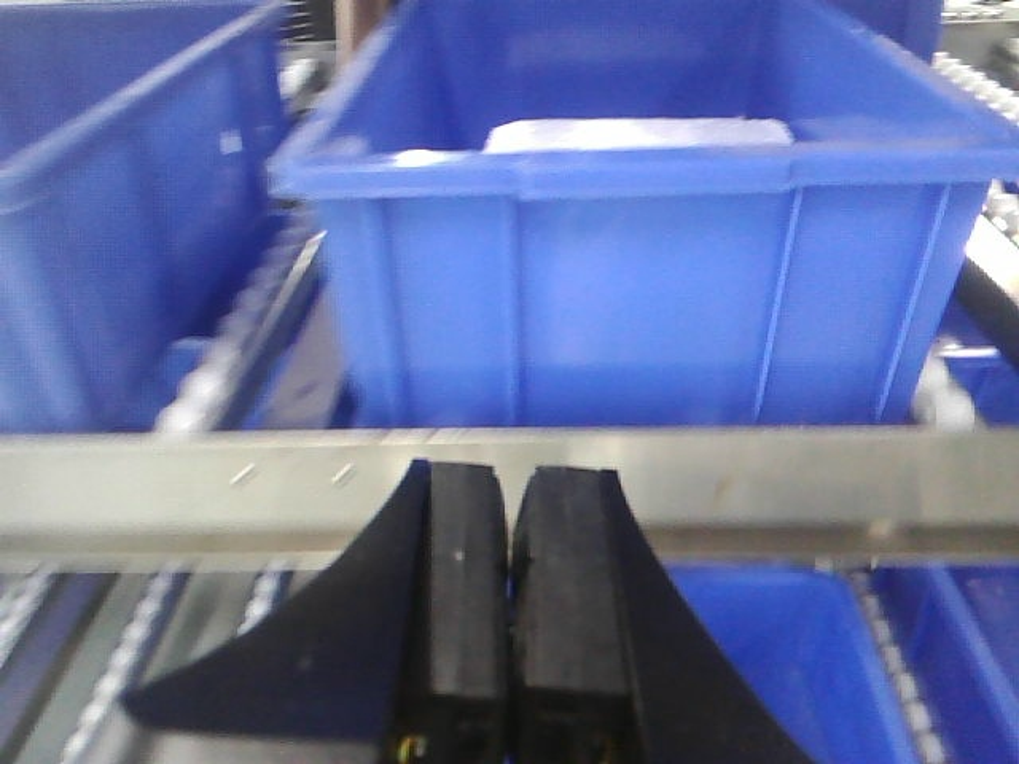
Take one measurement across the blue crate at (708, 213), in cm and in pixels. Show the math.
True size ≈ 33.1 cm
Endpoints: (314, 213), (978, 213)
Apparent size = 978 - 314 = 664 px
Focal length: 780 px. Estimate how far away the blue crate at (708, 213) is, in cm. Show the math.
Depth = focal length · true size / apparent size = 780 · 33.1 / 664 = 38.9 cm
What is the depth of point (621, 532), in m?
0.103
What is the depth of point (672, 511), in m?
0.456
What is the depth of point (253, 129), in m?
0.732
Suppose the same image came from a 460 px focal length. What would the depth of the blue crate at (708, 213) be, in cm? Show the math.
Depth = focal length · true size / apparent size = 460 · 33.1 / 664 = 22.9 cm
